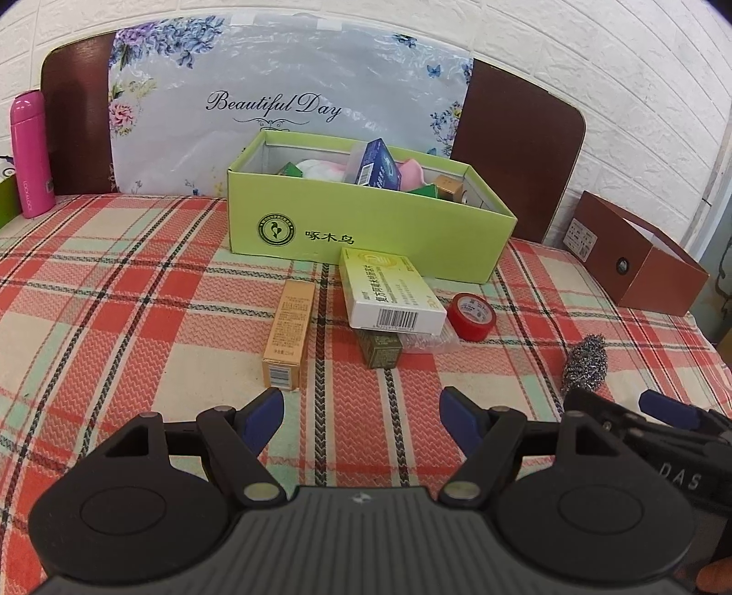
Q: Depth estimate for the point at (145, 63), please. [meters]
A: 0.286 m
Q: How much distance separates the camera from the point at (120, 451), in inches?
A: 2.7 in
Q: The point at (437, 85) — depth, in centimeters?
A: 35.6 cm
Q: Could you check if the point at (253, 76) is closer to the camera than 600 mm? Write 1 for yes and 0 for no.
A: 1
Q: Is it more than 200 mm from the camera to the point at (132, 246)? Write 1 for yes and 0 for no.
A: 1
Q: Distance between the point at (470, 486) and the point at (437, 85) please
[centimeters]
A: 44.2 cm
